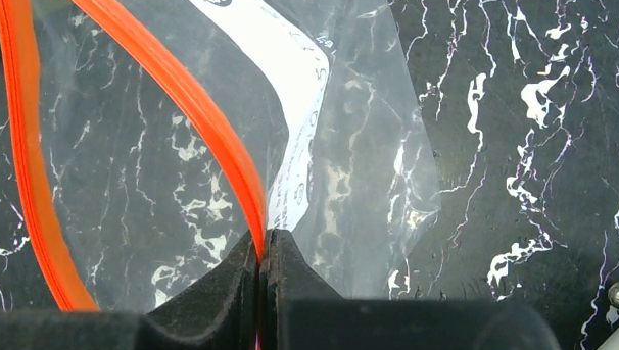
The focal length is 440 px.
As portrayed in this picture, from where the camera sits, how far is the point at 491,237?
0.388m

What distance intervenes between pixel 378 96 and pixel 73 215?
0.284 metres

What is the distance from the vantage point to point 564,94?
0.396 meters

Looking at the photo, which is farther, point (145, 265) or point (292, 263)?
point (145, 265)

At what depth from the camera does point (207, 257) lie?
0.376 m

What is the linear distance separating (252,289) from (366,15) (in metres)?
0.326

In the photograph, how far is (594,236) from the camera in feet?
1.286

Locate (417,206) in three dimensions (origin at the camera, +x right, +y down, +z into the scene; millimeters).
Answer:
(92, 27, 386)

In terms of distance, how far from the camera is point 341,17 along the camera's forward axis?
38.5 cm

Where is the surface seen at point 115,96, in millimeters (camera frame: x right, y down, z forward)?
(-169, -68, 378)

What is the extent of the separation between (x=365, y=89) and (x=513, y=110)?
13.0 cm

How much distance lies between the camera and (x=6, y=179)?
0.371 meters

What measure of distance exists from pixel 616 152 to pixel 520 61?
11.5 centimetres

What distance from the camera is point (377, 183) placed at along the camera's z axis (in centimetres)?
38.5

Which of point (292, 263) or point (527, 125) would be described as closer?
point (292, 263)

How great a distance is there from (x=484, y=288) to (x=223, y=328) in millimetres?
364

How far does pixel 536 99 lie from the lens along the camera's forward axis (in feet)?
1.296

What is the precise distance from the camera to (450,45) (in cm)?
39.4

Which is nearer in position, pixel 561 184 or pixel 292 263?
pixel 292 263

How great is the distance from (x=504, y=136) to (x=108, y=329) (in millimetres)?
405

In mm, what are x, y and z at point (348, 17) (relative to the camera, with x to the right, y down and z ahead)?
(33, -135, 386)
